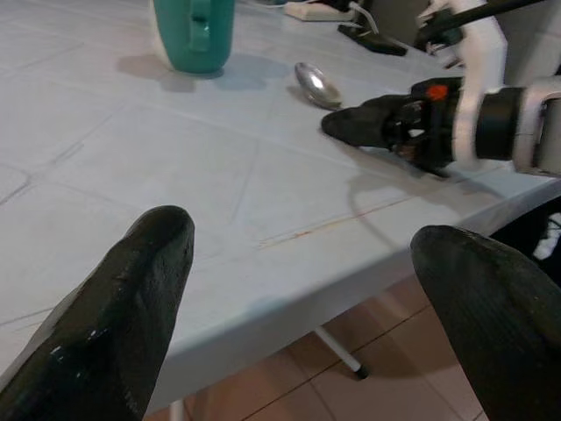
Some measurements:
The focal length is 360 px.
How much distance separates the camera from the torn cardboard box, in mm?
I don't see a torn cardboard box.
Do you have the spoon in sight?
Yes
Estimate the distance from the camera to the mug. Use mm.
The z-distance from the camera to the mug is 303mm.
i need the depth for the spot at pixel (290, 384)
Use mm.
From the lens, the spot at pixel (290, 384) is about 880mm away.
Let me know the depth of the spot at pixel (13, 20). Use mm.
From where the picture was taken, the spot at pixel (13, 20) is about 403mm away.
